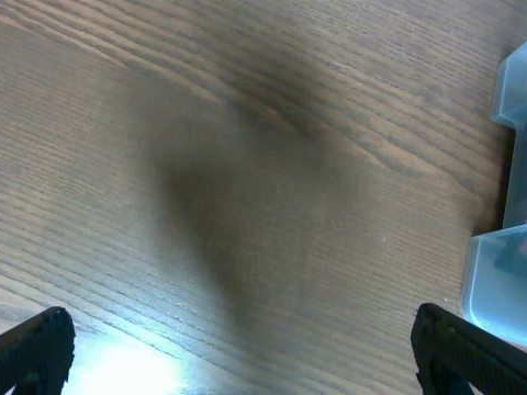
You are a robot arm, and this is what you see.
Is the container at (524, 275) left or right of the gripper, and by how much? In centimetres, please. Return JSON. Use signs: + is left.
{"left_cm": -19}
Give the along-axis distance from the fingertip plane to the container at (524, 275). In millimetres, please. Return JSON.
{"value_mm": 120}
